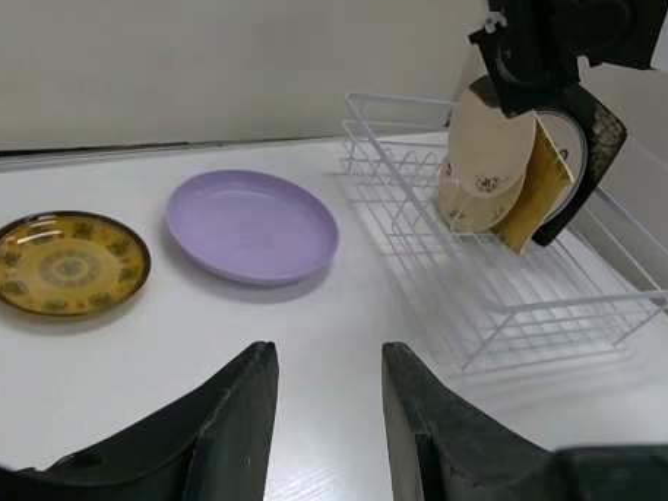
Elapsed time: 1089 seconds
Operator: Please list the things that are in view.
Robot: In view are plates of various colours, a white wire dish rack, a white surface, a pale wall and parts of black robotic hardware.
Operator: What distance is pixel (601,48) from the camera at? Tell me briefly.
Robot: It's about 42.8 centimetres away.
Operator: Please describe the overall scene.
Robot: A white surface stands against a pale wall, with two plates lying on its left side and a white wire rack on its right. Several more plates stand upright in the rack. Black gripper fingers extend in from the bottom edge, and another dark mechanical device appears at the upper right.
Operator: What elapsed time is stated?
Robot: 1089 seconds
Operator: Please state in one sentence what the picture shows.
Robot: The picture shows a gripper's view of a white surface with plates lying on it and others standing in a wire dish rack.
